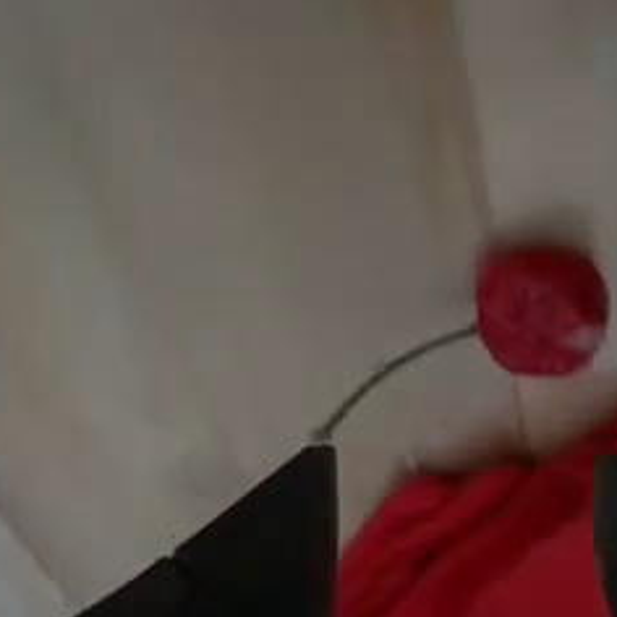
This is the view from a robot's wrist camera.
The breadth of the cherry is about 22 millimeters.
The camera is separated from the cherry by 145 millimeters.
